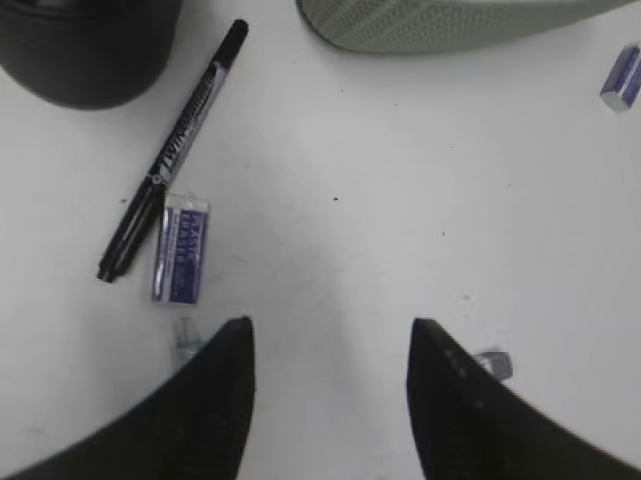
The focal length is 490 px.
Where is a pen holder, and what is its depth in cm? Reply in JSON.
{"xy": [85, 54], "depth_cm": 16.3}
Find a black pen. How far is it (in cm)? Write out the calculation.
Position in the image: (145, 207)
Opposite edges: (104, 280), (248, 28)
Apparent span = sqrt((248 - 104)**2 + (280 - 28)**2) = 290 px
Real span ~ 13.9 cm
Depth = focal length * real span / apparent span = 490 * 13.9 / 290 = 23.5 cm
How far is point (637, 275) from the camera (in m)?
0.342
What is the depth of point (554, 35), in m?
0.325
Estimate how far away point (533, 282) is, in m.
0.310
